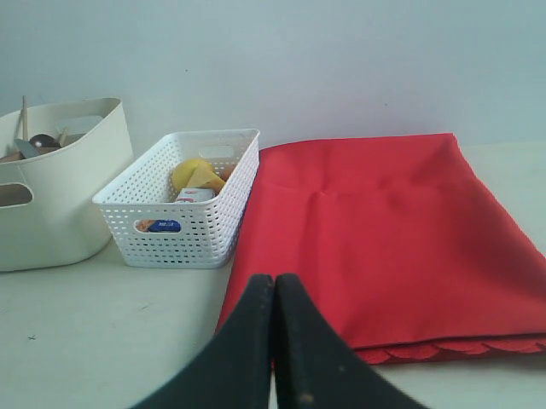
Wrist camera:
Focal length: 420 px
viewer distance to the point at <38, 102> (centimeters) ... 70.9
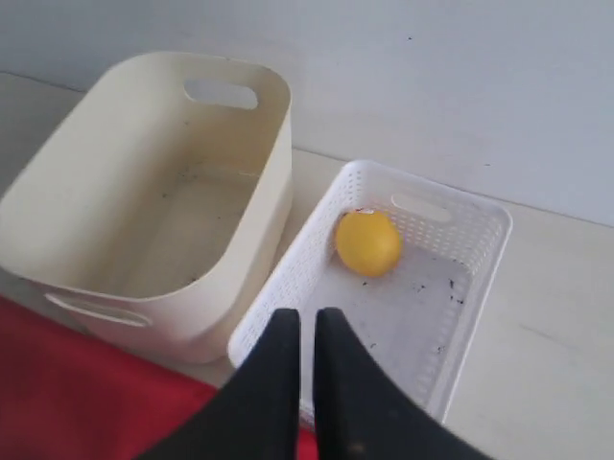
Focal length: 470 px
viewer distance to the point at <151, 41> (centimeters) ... 52.4
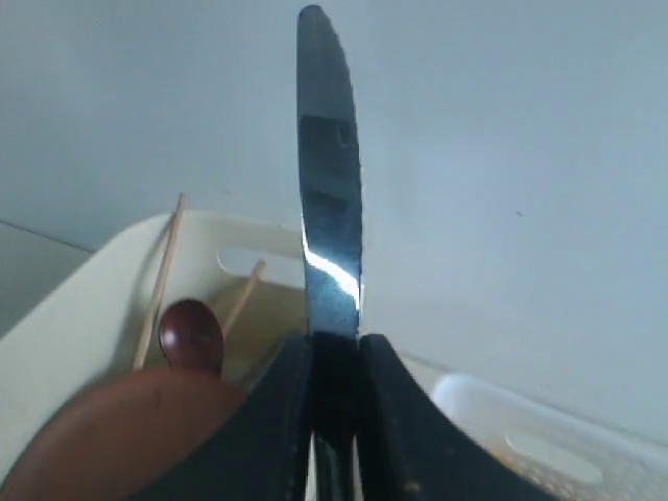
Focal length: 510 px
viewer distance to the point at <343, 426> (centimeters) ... 10.4
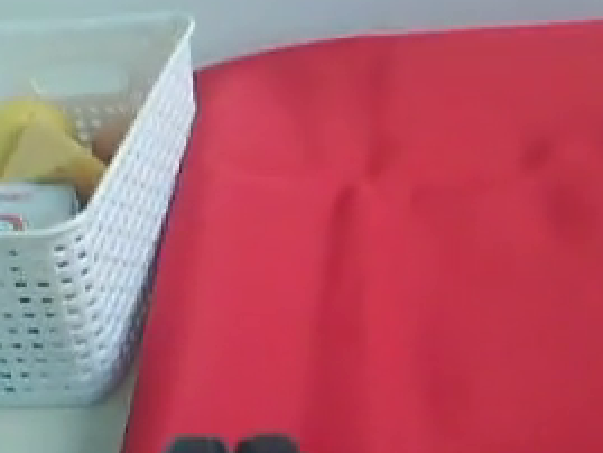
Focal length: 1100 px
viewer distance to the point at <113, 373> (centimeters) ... 45.3
